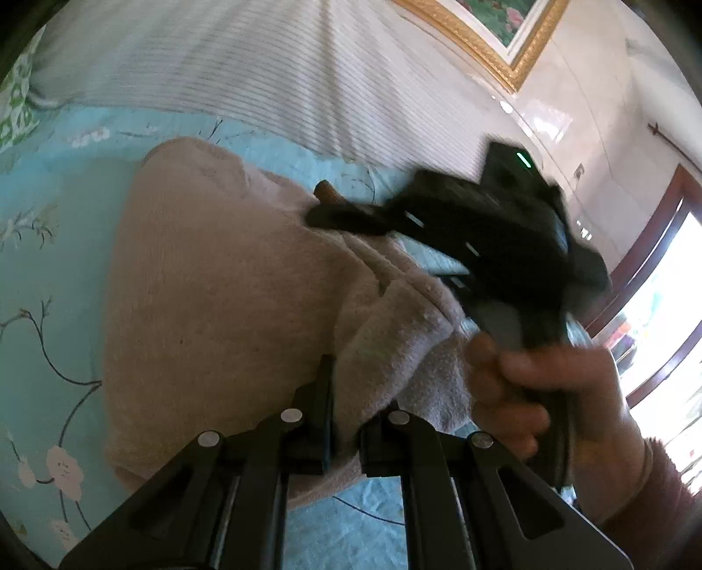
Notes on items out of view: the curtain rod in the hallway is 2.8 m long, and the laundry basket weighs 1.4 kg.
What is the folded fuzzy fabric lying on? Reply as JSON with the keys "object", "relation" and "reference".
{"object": "folded fuzzy fabric", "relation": "on", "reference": "blue floral sheet"}
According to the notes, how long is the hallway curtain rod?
2.8 m
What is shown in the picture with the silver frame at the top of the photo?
The frame is gold rather than silver, and the part of the picture in view shows pink flowers and greenery.
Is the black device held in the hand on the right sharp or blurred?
It is blurred, as if by motion.
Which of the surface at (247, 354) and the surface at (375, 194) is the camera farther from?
the surface at (375, 194)
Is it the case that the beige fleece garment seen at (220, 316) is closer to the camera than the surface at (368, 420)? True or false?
false
